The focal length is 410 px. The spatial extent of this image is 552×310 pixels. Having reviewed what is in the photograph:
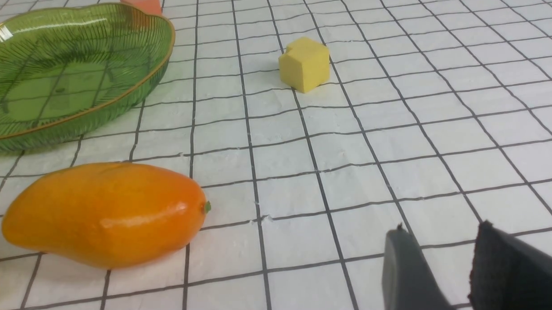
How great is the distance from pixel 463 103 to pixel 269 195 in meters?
0.196

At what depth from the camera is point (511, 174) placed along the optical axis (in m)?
0.289

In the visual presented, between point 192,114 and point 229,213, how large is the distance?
5.17 inches

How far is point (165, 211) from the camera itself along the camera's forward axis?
0.743 feet

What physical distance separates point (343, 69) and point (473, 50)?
138 mm

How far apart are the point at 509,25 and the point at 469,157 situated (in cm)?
24.7

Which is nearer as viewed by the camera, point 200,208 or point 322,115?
point 200,208

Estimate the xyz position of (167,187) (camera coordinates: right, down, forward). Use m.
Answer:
(-0.063, 0.019, 0.237)

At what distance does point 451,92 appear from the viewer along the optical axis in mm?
369

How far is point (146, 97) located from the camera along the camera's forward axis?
15.95 inches

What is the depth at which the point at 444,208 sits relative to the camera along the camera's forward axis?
270mm

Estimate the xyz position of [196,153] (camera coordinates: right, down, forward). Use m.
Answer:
(-0.065, -0.001, 0.334)

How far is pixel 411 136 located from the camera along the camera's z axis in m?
0.328

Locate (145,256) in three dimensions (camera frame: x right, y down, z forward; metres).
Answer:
(-0.072, 0.056, 0.227)

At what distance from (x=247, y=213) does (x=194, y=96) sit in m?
0.164

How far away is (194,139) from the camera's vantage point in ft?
1.142

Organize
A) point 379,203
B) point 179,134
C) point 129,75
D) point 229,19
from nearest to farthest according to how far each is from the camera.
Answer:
point 379,203, point 179,134, point 129,75, point 229,19

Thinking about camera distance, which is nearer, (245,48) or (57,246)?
(57,246)

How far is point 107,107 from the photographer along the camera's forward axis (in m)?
0.335

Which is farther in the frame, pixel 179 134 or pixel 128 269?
pixel 179 134

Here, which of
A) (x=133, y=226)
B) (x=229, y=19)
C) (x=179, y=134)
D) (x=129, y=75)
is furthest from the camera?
(x=229, y=19)

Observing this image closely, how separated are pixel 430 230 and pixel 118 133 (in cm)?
26.8

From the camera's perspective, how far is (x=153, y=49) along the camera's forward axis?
449 mm
